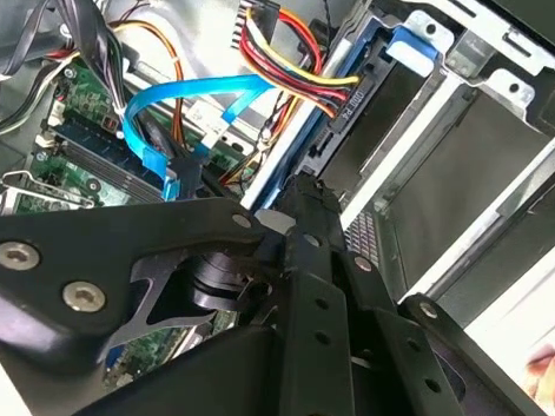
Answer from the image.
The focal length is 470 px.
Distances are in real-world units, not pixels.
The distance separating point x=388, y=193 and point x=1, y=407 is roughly thirty-two centimetres.
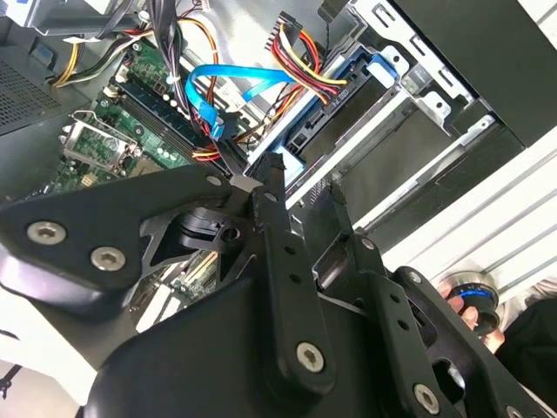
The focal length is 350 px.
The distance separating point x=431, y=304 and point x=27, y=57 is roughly forty-three centimetres.
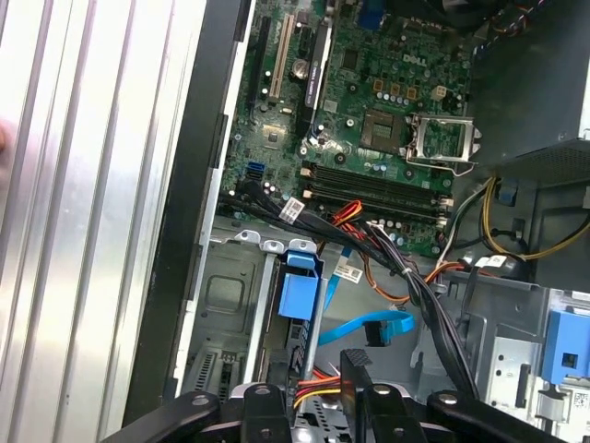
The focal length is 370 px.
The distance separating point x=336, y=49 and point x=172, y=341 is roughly thirty-two centimetres.
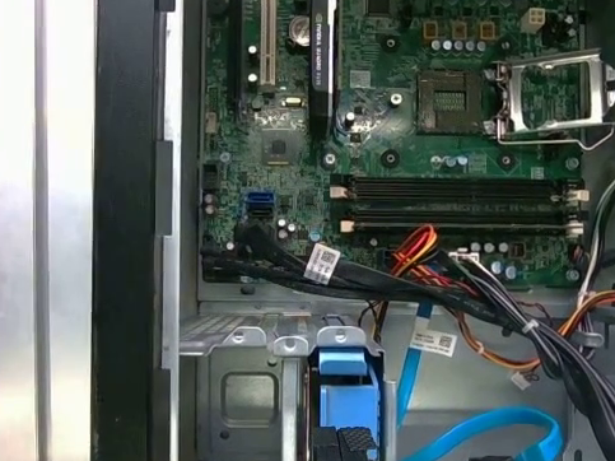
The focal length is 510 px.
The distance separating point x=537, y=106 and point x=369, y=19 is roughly twelve centimetres.
